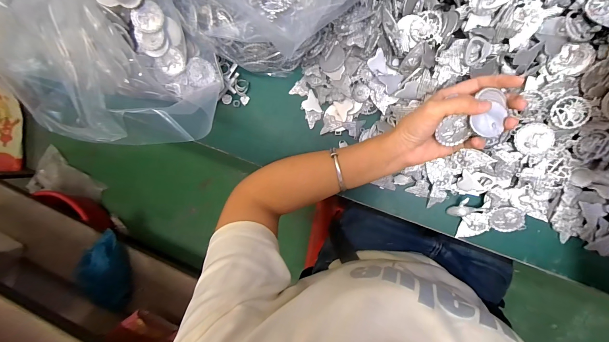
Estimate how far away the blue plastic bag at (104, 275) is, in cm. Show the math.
Endpoints: (108, 229), (108, 309)
True size ≈ 28.9 cm
Size in the image = 309 - 229 = 80 px
Focal length ≈ 270 px
Depth = focal length × true size / size in the image = 270 × 28.9 / 80 = 97.5 cm
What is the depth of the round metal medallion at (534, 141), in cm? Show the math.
Endpoints: (513, 139), (555, 139)
True size ≈ 4.8 cm
Size in the image = 555 - 513 = 42 px
Depth = focal length × true size / size in the image = 270 × 4.8 / 42 = 30.9 cm
